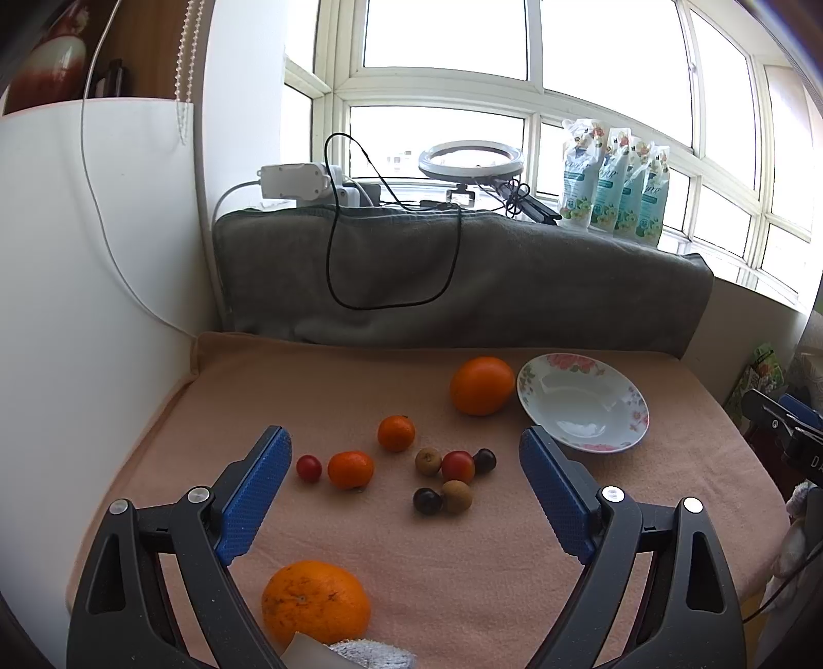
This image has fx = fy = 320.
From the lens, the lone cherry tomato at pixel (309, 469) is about 26.2cm away.
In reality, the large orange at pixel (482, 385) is 7.4cm wide.
